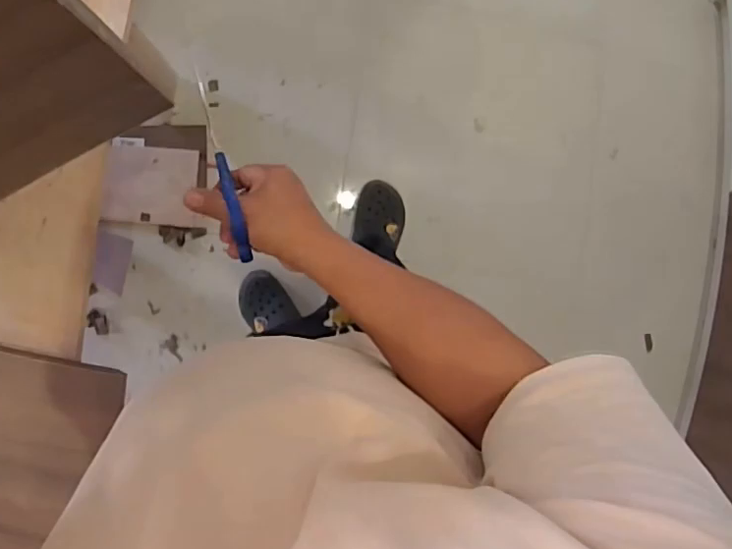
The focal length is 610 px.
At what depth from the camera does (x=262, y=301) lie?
1.318m

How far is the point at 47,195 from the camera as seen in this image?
52.0 cm

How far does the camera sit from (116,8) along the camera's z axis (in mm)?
515

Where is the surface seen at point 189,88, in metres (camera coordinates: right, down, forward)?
(-0.397, -0.431, 1.307)

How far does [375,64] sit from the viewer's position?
1326mm

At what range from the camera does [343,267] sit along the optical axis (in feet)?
1.590

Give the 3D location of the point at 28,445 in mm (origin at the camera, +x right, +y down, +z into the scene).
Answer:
(-330, 179, 521)

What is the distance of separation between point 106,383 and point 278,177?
25.6 cm

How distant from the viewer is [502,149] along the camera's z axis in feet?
4.513

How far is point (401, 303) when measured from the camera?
460mm

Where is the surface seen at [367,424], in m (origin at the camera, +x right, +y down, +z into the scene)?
(0.003, 0.086, 0.344)

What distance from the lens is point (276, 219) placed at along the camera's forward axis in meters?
0.503

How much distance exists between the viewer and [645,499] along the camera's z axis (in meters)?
0.233
